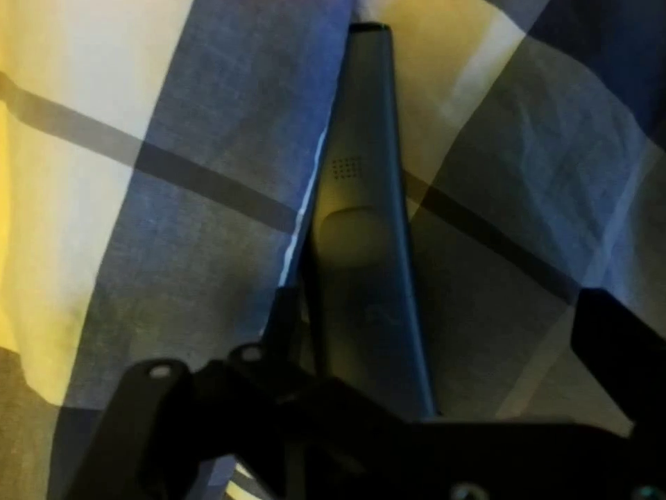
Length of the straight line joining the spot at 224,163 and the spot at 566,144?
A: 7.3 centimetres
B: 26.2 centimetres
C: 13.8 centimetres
C
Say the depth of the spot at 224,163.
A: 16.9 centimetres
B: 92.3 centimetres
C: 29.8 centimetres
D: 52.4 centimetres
A
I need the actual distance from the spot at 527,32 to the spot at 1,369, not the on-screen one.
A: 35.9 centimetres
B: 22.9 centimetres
B
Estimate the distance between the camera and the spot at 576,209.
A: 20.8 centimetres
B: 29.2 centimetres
A
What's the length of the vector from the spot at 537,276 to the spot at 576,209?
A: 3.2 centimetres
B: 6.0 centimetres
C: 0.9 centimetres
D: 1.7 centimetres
A
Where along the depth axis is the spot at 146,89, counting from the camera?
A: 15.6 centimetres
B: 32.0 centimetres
A
